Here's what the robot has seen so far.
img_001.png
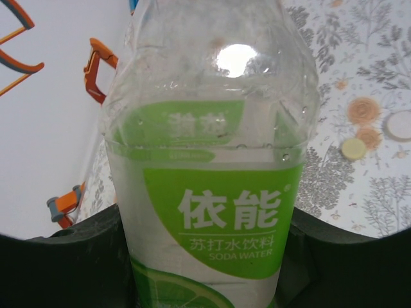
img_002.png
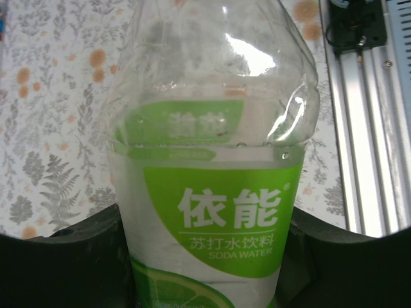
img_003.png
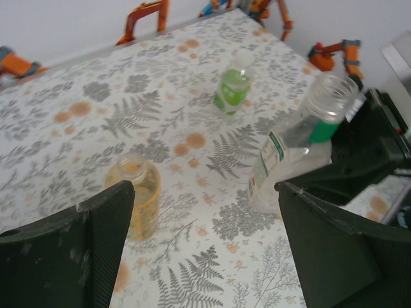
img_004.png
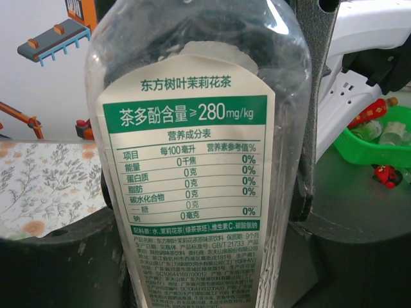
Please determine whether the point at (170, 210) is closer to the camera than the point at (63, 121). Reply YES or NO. YES
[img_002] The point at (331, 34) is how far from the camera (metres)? 0.383 m
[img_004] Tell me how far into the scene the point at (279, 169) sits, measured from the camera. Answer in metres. 0.070 m
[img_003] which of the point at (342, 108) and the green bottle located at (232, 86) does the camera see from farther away the green bottle located at (232, 86)
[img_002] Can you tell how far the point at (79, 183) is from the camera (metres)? 0.485 m
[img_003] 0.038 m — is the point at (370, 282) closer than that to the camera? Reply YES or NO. NO
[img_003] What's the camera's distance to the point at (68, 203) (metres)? 0.423 m
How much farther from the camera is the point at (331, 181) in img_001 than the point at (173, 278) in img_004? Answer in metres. 0.277 m
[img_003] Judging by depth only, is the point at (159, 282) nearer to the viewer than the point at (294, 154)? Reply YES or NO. NO
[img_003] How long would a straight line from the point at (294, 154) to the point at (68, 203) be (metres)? 0.371 m
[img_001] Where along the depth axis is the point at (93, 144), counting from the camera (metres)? 0.669 m
